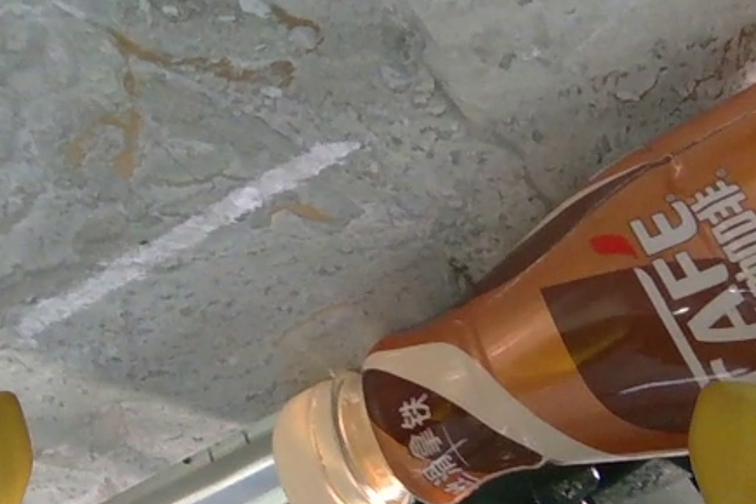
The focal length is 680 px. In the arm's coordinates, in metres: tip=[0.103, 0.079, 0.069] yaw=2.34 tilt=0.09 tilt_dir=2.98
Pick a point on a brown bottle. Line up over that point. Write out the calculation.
Brown bottle: at (737, 251)
Spot straight below the gripper: (337, 220)
Gap right in the image ≈ 0.063 m
Gap up in the image ≈ 0.013 m (measured in the arm's xy plane; from this camera angle, the point appears below the landing spot)
Image right, in the arm's axes = (cos(yaw), sin(yaw)) = (cos(2.34), sin(2.34)) = (-0.696, 0.718)
Image up, in the arm's axes = (-sin(yaw), cos(yaw)) = (-0.718, -0.696)
Move = gap right × image right + gap up × image up = 0.063 × (-0.696, 0.718) + 0.013 × (-0.718, -0.696) = (-0.053, 0.036) m
Goal = tip + move = (0.103, 0.079) + (-0.053, 0.036) = (0.050, 0.115) m
Distance to move = √((-0.053)² + 0.036²) = 0.064 m
Lined up already (within 0.02 m)? 0.064 ≥ 0.02, so no
